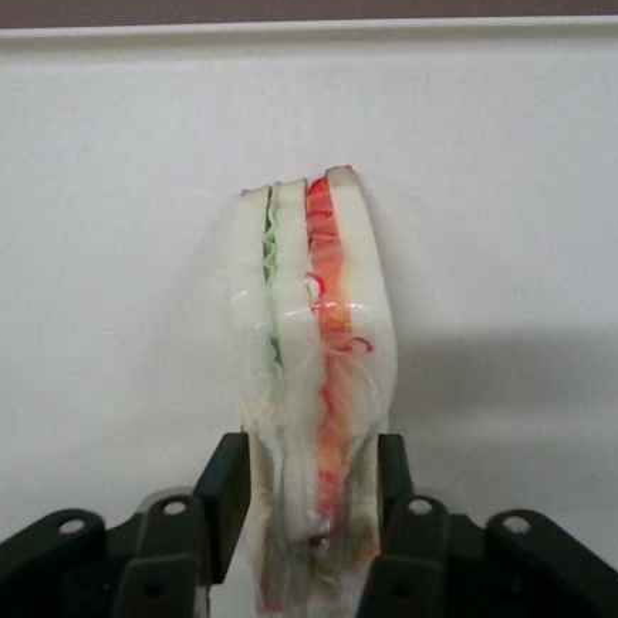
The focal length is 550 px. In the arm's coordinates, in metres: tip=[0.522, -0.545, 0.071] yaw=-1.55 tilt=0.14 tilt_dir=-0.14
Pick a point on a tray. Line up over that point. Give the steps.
Tray: pixel (580, 220)
Spot straight below the gripper: (315, 460)
Offset right in the image ~ 0.108 m
Offset up in the image ~ 0.077 m
Image right, in the arm's axes = (cos(yaw), sin(yaw)) = (cos(-1.55), sin(-1.55)) = (0.021, -1.000)
Image up, in the arm's axes = (-sin(yaw), cos(yaw)) = (1.000, 0.021)
Move = offset right * image right + offset up * image up = 0.108 * (0.021, -1.000) + 0.077 * (1.000, 0.021) = (0.079, -0.106) m
Goal = tip + move = (0.522, -0.545) + (0.079, -0.106) = (0.601, -0.651) m
Distance to move = sqrt(0.079**2 + (-0.106)**2) = 0.132 m
Lined up to begin with (within 0.02 m)? 0.132 >= 0.02, so no
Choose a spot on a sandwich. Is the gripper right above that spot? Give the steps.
Sandwich: pixel (311, 321)
Spot straight below the gripper: (315, 460)
Offset right in the image ~ -0.001 m
Offset up in the image ~ 0.042 m
Image right, in the arm's axes = (cos(yaw), sin(yaw)) = (cos(-1.55), sin(-1.55)) = (0.021, -1.000)
Image up, in the arm's axes = (-sin(yaw), cos(yaw)) = (1.000, 0.021)
Move = offset right * image right + offset up * image up = -0.001 * (0.021, -1.000) + 0.042 * (1.000, 0.021) = (0.042, 0.002) m
Goal = tip + move = (0.522, -0.545) + (0.042, 0.002) = (0.564, -0.543) m
Distance to move = sqrt(0.042**2 + 0.002**2) = 0.042 m
Lined up (within 0.02 m)? 0.042 >= 0.02, so no
